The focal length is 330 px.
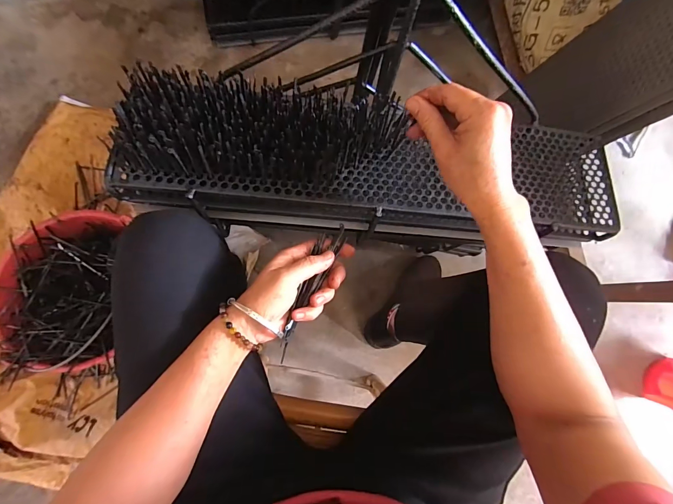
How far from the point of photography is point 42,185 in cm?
73.6

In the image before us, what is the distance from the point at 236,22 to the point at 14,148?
604mm

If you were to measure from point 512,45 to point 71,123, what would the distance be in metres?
1.097

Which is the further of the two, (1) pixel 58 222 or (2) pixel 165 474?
(1) pixel 58 222

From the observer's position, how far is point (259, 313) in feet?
1.000

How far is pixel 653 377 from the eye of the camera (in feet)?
2.793

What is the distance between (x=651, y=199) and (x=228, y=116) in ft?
3.774

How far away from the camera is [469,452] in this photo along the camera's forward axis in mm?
378

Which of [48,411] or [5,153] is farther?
[5,153]

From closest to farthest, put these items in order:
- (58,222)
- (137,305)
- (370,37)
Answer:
(137,305) → (370,37) → (58,222)

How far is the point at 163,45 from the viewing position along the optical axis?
33.59 inches

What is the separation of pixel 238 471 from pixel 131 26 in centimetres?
104.0

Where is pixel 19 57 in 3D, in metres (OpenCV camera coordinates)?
(-0.783, -0.481, 0.821)

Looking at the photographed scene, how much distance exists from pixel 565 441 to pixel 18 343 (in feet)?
2.506

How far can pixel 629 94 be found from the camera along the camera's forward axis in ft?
1.573

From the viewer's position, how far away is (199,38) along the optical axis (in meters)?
0.868

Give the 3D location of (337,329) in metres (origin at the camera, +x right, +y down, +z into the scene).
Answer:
(0.003, 0.185, 0.797)

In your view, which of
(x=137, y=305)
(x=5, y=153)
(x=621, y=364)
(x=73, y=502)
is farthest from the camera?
(x=621, y=364)

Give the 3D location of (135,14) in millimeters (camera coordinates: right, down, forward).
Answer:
(-520, -615, 860)

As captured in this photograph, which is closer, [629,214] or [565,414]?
[565,414]

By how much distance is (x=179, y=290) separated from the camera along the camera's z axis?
332mm

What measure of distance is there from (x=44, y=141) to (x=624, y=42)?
1099mm

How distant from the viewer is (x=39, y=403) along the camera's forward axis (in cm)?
70.3
